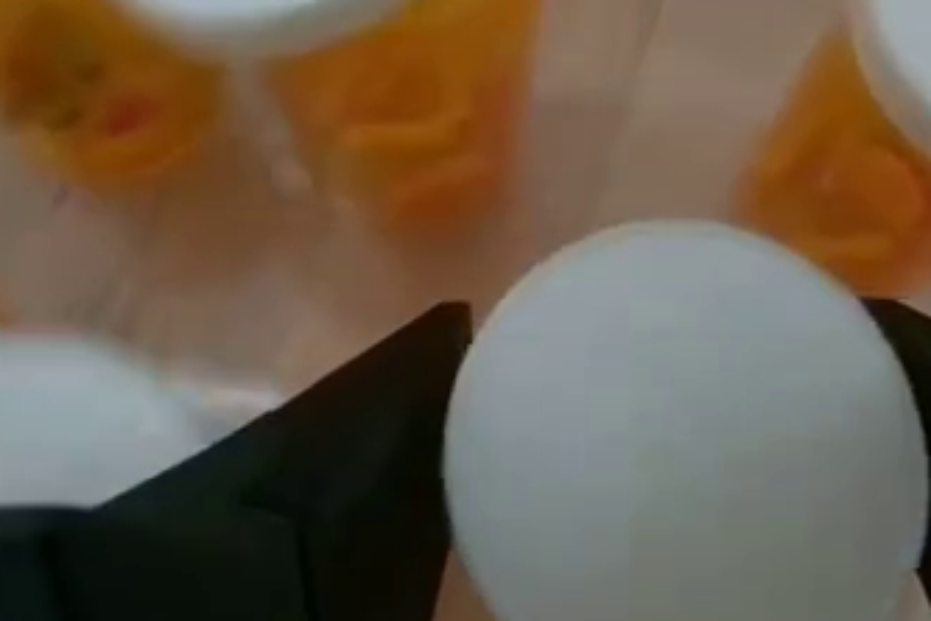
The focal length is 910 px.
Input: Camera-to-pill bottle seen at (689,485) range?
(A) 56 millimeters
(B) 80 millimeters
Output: (B)
